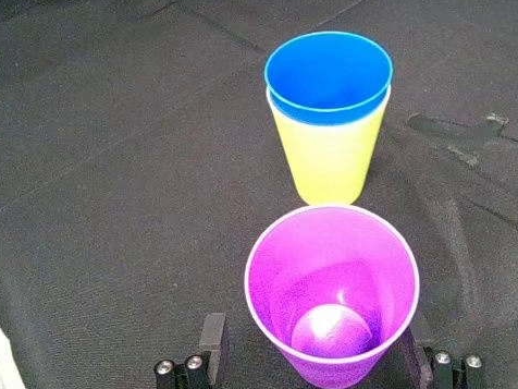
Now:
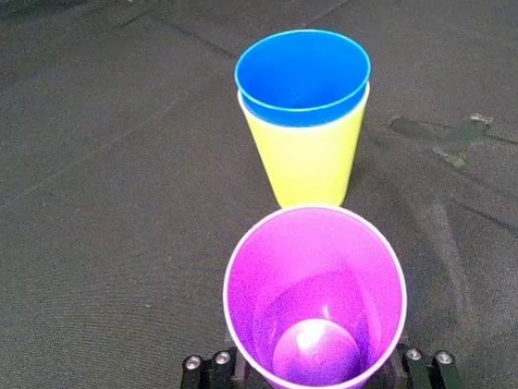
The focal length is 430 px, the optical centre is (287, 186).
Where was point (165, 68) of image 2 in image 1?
[192, 58]
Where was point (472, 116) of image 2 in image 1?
[489, 116]
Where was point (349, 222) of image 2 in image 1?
[368, 221]
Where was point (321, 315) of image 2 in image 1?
[337, 300]
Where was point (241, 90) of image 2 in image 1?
[269, 88]
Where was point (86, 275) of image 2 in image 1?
[118, 254]
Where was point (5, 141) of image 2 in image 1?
[41, 125]
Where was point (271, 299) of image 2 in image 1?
[292, 283]
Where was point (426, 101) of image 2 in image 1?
[443, 100]
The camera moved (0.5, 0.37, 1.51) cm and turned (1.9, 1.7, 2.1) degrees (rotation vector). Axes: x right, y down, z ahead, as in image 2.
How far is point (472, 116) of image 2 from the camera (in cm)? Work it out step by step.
In image 1: (489, 116)
Lens distortion: small
Corrected for the turn = (489, 116) rotated by (-1.9, -1.7, -2.1) degrees = (470, 124)
Shift in y = 124 − 116 = 8 px, too small to triangulate
Estimated depth ≈ 30.4 cm
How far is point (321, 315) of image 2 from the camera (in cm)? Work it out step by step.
In image 1: (337, 300)
Lens distortion: small
Corrected for the turn = (337, 300) rotated by (-1.9, -1.7, -2.1) degrees = (329, 313)
Shift in x = 329 − 321 = 8 px, too small to triangulate
Estimated depth ≈ 19.6 cm
